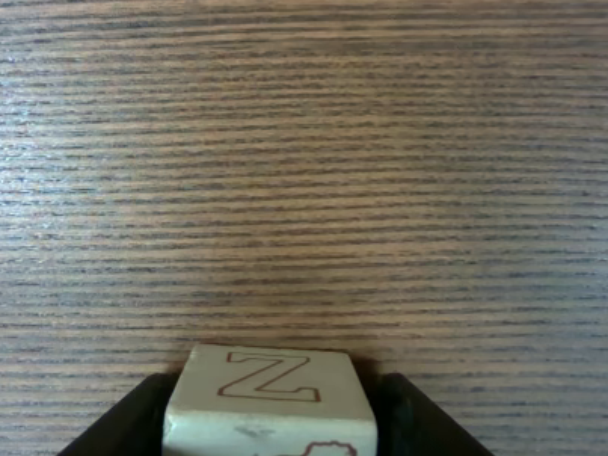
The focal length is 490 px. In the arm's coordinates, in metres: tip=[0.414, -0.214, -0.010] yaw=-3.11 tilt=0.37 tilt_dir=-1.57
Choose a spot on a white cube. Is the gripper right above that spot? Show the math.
White cube: pixel (269, 422)
Where the gripper would land: (277, 401)
Offset right in the picture: about -0.002 m
Offset up in the picture: about 0.008 m, after correcting for the viewing angle (in raw pixels, the point is below the landing spot)
Picture right, in the arm's axes = (cos(yaw), sin(yaw)) = (cos(-3.11), sin(-3.11)) = (-1.000, -0.032)
Picture up, in the arm's axes = (-sin(yaw), cos(yaw)) = (0.032, -1.000)
Move = offset right * picture right + offset up * picture up = -0.002 * (-1.000, -0.032) + 0.008 * (0.032, -1.000) = (0.002, -0.008) m
Target = tip + move = (0.414, -0.214) + (0.002, -0.008) = (0.416, -0.222) m
Length of the move = sqrt(0.002^2 + (-0.008)^2) = 0.008 m
Lined up (within 0.02 m)? 0.008 < 0.02, so yes
